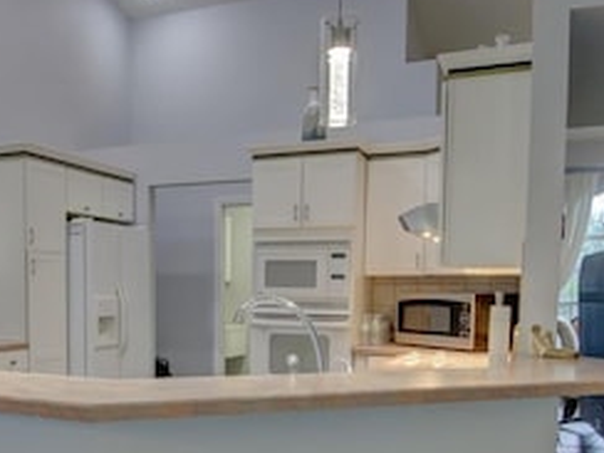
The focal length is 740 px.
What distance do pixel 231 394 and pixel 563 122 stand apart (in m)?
1.82

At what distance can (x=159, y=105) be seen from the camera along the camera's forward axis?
23.4 feet

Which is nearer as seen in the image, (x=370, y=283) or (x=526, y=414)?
(x=526, y=414)

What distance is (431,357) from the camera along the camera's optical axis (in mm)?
4164

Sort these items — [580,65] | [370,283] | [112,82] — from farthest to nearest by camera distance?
[112,82], [370,283], [580,65]

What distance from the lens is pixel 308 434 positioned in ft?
6.48

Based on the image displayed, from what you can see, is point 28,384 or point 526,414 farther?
point 526,414

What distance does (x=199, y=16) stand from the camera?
7.06 m

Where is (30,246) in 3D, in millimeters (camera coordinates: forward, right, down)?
(4756, -1809, 114)

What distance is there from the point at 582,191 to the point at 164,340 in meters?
4.95

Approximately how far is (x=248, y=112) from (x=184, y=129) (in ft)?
2.15

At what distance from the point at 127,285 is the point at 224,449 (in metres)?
3.87

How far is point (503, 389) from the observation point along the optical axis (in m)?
2.05

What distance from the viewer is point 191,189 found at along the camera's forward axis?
7113 millimetres

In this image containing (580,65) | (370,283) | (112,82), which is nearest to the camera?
(580,65)

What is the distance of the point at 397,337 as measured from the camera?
16.8 feet

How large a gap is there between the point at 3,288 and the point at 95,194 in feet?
3.86

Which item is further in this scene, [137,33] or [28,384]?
[137,33]

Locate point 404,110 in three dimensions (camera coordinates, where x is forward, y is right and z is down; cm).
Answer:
(629, 71, -86)

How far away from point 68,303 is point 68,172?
95 centimetres

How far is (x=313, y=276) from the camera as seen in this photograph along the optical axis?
201 inches

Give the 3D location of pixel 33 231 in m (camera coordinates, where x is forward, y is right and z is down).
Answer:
(4.79, -1.80, 0.01)

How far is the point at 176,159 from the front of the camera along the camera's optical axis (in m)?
6.15
